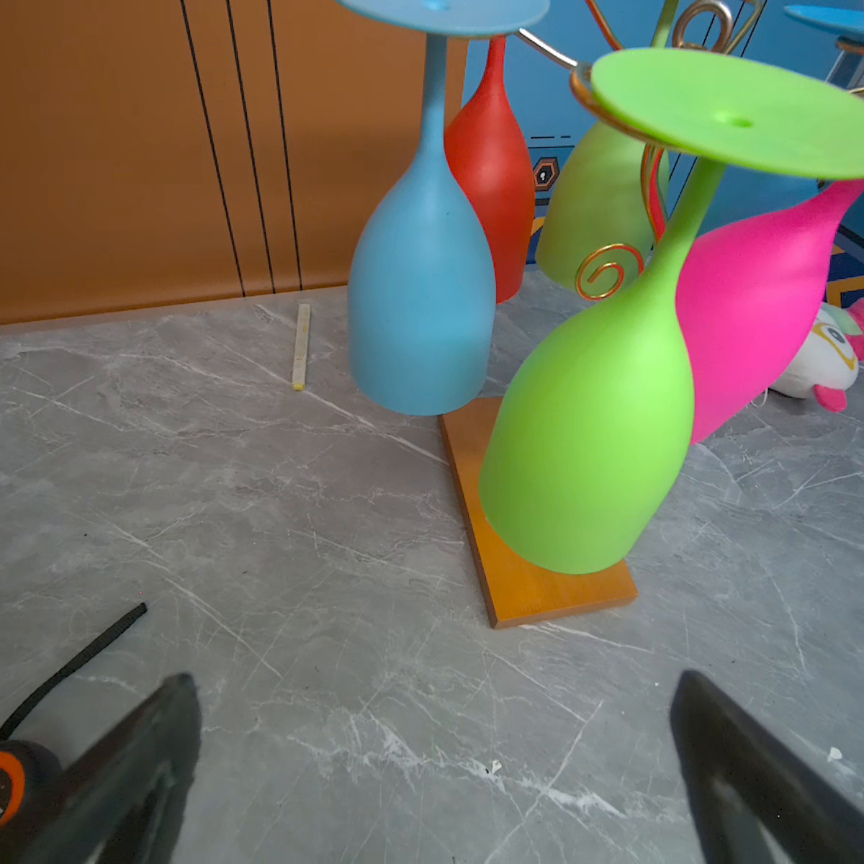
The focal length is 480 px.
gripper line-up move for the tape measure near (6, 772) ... Left by 9.2 inches, down by 7.5 inches
